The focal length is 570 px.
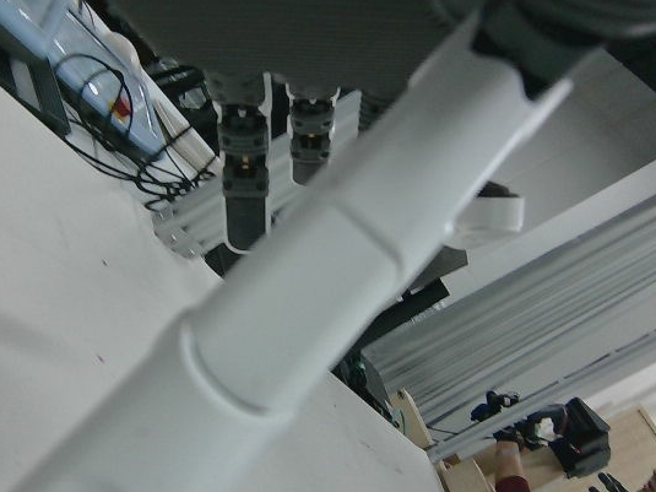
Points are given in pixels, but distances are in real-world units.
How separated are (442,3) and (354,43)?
0.017 m

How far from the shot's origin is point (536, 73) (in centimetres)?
7.3

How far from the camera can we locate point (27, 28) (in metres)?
0.575

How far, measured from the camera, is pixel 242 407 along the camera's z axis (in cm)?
6.9

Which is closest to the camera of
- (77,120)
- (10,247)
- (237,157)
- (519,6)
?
(519,6)

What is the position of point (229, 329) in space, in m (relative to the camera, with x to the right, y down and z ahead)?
(-0.012, 0.010, 0.069)

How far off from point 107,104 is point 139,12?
2.207ft

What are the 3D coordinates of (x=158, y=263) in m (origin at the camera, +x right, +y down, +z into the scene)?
(-0.173, 0.017, 0.576)

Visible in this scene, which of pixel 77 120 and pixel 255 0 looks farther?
pixel 77 120

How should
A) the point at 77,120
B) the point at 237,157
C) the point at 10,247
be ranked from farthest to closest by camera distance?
the point at 77,120 > the point at 10,247 > the point at 237,157

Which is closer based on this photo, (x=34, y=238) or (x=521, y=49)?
(x=521, y=49)

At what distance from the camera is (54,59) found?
0.640 m

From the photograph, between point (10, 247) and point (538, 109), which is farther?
point (10, 247)

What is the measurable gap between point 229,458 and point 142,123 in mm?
775

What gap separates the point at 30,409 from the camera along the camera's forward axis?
0.309 m

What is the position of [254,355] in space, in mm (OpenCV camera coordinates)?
(-9, 13, 69)

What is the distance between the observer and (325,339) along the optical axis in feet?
0.232

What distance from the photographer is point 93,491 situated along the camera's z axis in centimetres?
6.5

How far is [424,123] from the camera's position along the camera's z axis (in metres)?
0.073

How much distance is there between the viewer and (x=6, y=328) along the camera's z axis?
1.064 ft

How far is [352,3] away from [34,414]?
0.307 meters
